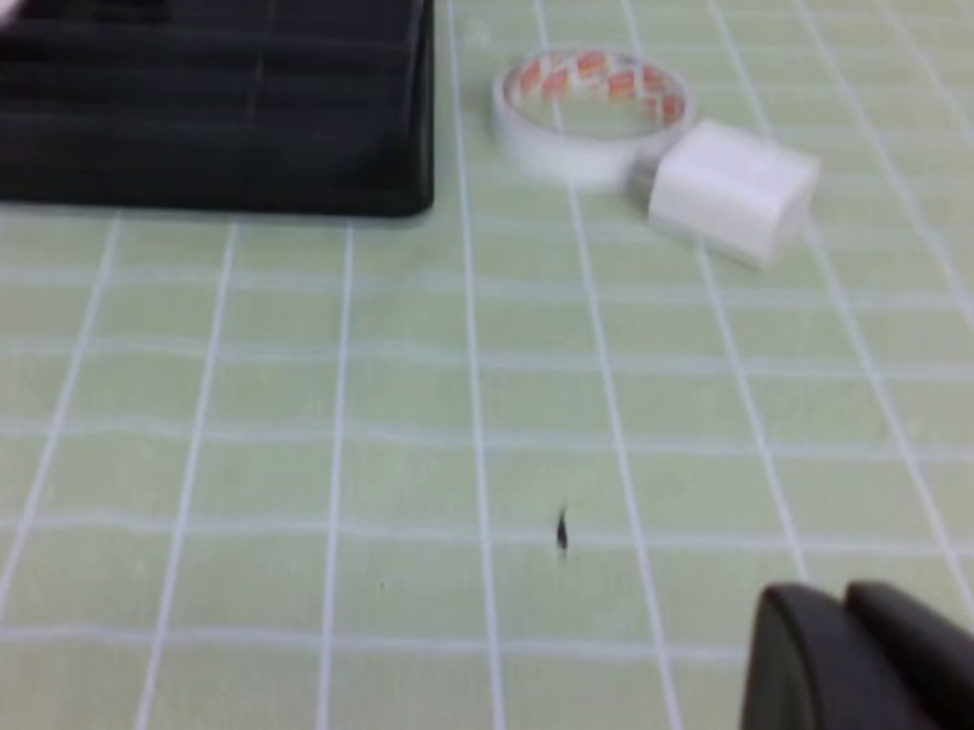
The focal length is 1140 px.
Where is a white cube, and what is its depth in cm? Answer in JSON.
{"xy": [730, 187], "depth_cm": 44.9}
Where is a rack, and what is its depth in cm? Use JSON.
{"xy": [217, 46], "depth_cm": 51.3}
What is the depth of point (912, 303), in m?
0.444
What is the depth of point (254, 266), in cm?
44.7
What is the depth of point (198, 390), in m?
0.396
